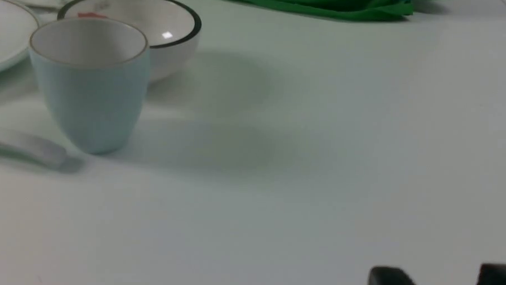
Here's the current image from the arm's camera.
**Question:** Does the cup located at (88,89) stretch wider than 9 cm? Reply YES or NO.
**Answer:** NO

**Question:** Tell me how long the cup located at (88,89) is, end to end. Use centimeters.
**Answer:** 9.6 cm

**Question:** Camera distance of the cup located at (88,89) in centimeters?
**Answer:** 30.7 cm

